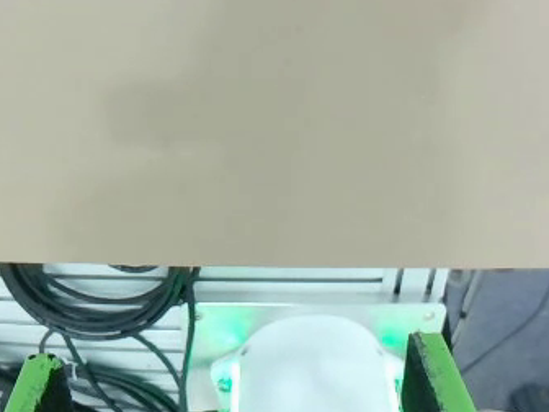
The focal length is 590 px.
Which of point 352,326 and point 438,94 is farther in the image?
point 352,326

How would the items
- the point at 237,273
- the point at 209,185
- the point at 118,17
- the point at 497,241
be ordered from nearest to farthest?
the point at 118,17
the point at 209,185
the point at 497,241
the point at 237,273

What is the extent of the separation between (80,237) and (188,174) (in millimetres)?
73

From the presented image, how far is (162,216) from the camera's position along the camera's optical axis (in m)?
0.31

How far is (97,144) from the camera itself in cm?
28.6

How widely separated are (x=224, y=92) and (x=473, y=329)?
1.50 metres

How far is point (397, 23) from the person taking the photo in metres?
0.26

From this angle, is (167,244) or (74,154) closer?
(74,154)

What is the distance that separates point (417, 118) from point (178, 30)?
12.1cm

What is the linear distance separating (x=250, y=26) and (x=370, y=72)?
5.9cm

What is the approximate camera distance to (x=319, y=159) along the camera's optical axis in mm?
294

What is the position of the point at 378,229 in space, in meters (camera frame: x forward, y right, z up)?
(0.316, 0.056, -0.013)

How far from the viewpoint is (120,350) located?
556 mm

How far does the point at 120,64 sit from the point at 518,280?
1477 mm

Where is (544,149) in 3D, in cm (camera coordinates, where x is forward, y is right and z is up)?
(29.3, 14.4, 3.1)

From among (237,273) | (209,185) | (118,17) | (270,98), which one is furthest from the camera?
(237,273)

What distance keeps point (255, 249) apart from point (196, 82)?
98mm

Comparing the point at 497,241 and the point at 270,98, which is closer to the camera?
the point at 270,98

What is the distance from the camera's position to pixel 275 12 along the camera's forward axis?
256 millimetres

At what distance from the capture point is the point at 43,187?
297 millimetres

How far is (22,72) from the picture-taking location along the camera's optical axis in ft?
0.87

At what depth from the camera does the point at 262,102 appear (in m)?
0.28

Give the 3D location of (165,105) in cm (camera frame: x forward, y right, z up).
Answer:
(27.7, -5.1, 4.8)
